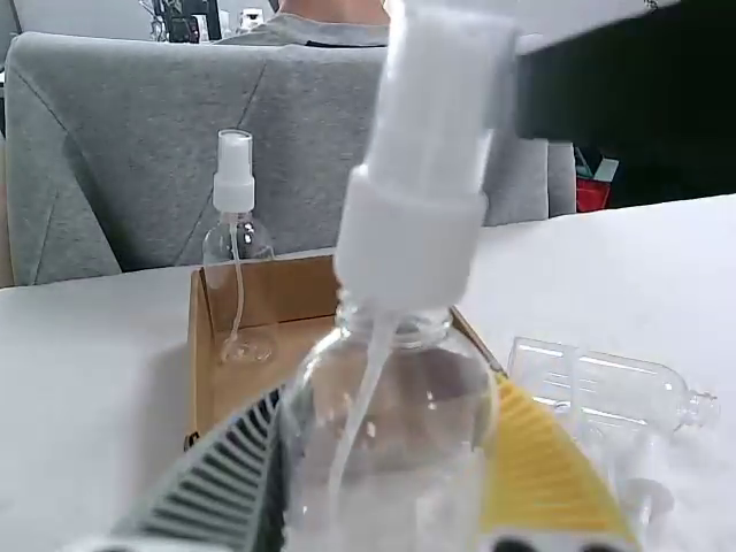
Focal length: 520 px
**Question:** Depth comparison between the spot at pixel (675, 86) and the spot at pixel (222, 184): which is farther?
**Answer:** the spot at pixel (222, 184)

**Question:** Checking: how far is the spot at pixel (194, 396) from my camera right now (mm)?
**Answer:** 238 millimetres

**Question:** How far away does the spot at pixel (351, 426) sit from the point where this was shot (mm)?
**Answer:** 118 millimetres

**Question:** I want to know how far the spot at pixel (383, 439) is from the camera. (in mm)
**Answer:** 118 millimetres

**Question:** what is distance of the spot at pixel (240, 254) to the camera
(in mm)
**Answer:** 305 millimetres

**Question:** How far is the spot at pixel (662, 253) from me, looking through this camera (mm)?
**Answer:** 474 millimetres

